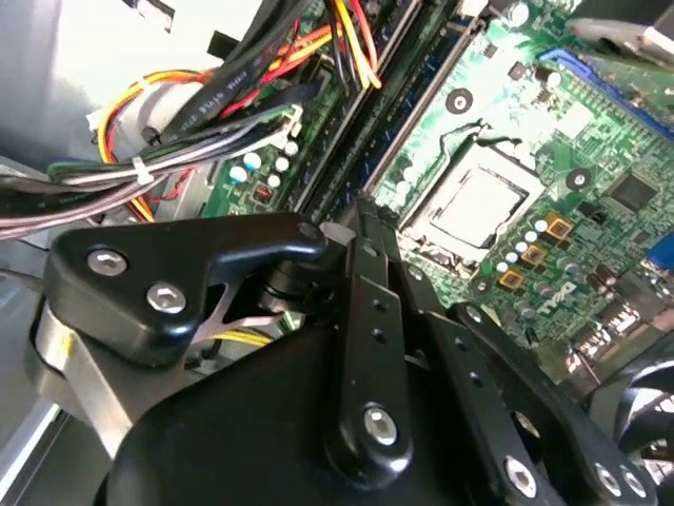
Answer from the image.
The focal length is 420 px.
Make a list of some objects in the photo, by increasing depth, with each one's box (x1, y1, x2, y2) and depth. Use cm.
multicolored wire bundle: [0, 0, 381, 239], 13.2 cm
green motherboard: [374, 0, 674, 356], 18.8 cm

